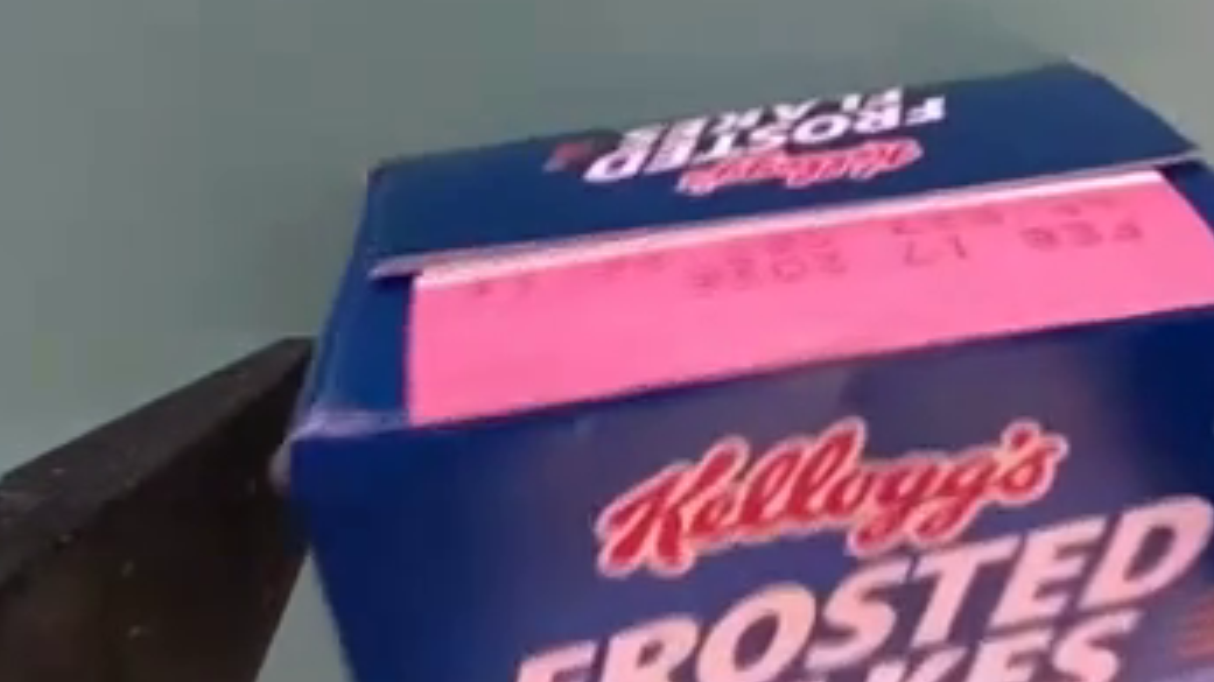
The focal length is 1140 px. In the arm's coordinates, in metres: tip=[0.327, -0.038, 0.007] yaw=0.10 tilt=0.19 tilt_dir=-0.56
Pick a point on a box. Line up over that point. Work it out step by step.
Box: pixel (823, 568)
Spot straight below the gripper: (761, 388)
Offset right in the picture ≈ -0.003 m
Offset up in the picture ≈ 0.006 m (as if seen from straight overhead; perspective puts the point's pixel below the landing spot)
Picture right, in the arm's axes = (cos(yaw), sin(yaw)) = (cos(0.10), sin(0.10)) = (0.995, 0.100)
Picture up, in the arm's axes = (-sin(yaw), cos(yaw)) = (-0.100, 0.995)
Move = offset right × picture right + offset up × picture up = -0.003 × (0.995, 0.100) + 0.006 × (-0.100, 0.995) = (-0.004, 0.006) m
New position = tip + move = (0.327, -0.038) + (-0.004, 0.006) = (0.323, -0.032) m
Length of the move = √((-0.004)² + 0.006²) = 0.007 m
Lined up already (within 0.02 m)? 0.007 < 0.02, so yes
